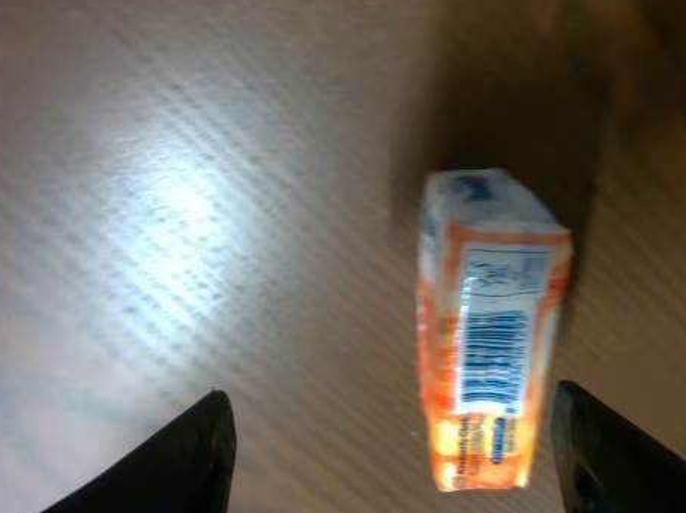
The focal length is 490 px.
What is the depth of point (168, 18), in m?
0.131
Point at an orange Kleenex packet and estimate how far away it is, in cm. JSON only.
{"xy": [496, 243], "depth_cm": 10.0}
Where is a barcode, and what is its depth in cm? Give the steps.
Position in the image: (496, 329)
Endpoints: (464, 359), (525, 363)
Apparent size = √((525 − 464)² + (363 − 359)²) = 61 px
True size ≈ 1.4 cm
Depth = focal length × true size / apparent size = 490 × 1.4 / 61 = 11.2 cm
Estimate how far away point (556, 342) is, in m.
0.170
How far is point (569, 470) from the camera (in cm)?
8.6
